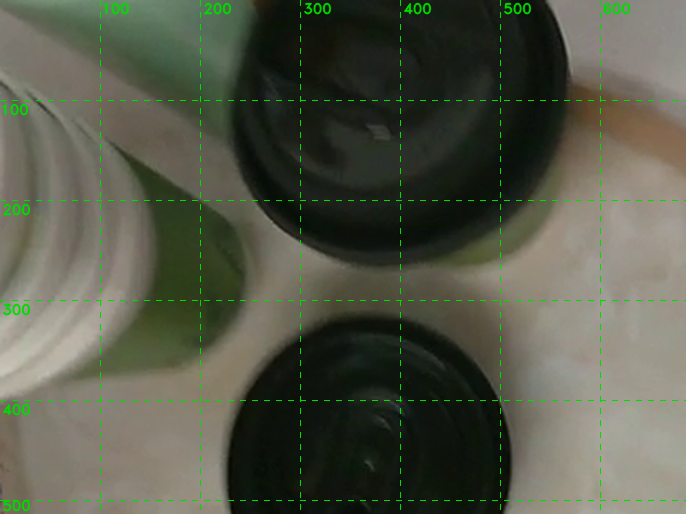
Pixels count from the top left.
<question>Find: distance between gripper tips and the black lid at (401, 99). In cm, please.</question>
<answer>11.1</answer>
